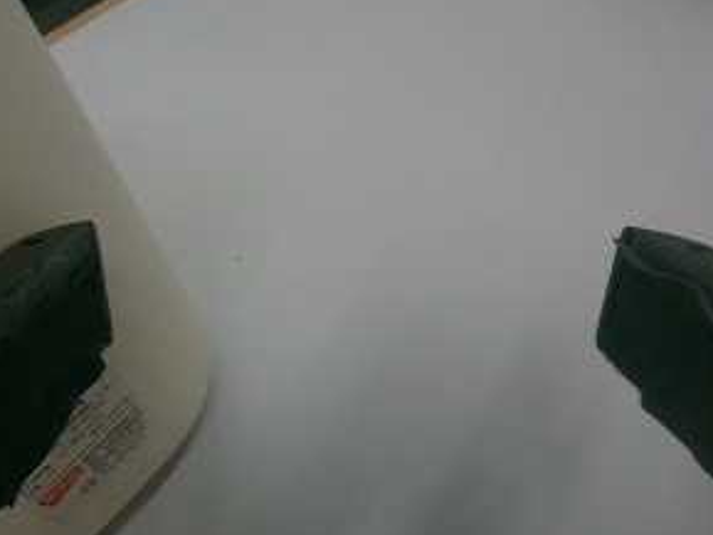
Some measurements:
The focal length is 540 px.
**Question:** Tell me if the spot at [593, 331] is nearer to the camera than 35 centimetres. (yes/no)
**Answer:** Yes

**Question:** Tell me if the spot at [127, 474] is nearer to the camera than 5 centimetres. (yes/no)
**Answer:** No

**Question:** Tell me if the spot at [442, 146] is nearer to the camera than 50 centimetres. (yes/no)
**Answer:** Yes

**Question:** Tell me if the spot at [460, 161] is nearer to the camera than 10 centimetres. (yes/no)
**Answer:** No

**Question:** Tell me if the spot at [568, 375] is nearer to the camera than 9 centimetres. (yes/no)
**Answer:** No

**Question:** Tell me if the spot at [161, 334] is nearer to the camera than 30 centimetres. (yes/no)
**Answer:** Yes

